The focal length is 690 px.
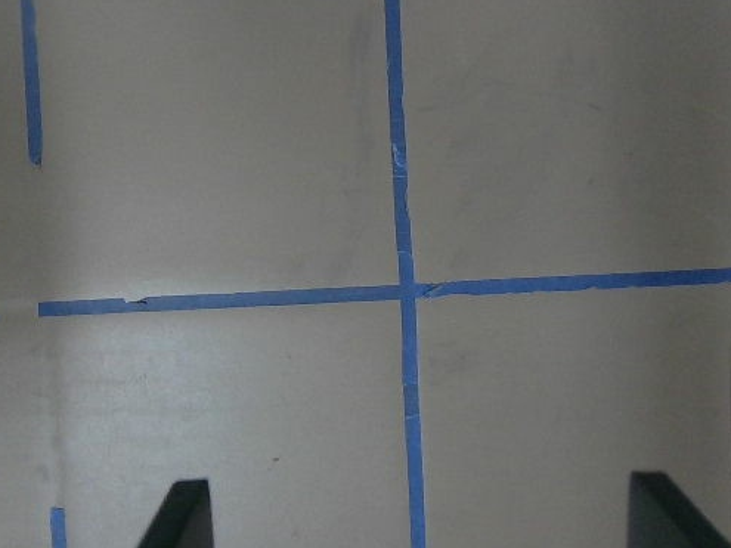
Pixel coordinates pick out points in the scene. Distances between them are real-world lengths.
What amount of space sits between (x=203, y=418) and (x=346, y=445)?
3.88 inches

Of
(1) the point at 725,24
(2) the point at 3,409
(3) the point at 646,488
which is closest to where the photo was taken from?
(3) the point at 646,488

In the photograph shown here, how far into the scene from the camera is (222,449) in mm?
471

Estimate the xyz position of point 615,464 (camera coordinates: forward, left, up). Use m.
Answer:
(0.464, -0.166, -0.127)

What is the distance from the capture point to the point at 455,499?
47.0cm

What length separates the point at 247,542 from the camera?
476 millimetres

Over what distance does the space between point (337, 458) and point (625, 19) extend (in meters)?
0.346

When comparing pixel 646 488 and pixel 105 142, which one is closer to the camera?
pixel 646 488

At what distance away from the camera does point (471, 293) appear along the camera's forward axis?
1.501 ft

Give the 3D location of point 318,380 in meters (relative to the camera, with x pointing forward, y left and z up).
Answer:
(0.465, 0.032, -0.071)

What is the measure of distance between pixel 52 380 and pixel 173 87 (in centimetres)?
21.5

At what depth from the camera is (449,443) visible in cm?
46.7

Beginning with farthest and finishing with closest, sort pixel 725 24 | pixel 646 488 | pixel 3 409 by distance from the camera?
1. pixel 3 409
2. pixel 725 24
3. pixel 646 488

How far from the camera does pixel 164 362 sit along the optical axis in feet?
1.533

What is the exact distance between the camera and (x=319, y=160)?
45.3 centimetres

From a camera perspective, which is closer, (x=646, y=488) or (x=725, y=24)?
(x=646, y=488)

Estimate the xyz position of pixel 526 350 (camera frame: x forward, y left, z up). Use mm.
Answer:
(460, -107, -51)

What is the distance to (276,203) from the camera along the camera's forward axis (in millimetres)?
456

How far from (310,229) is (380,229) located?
0.046 metres

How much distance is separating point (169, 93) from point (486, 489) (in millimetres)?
339

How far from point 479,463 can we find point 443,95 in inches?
9.69

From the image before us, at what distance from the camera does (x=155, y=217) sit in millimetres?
459
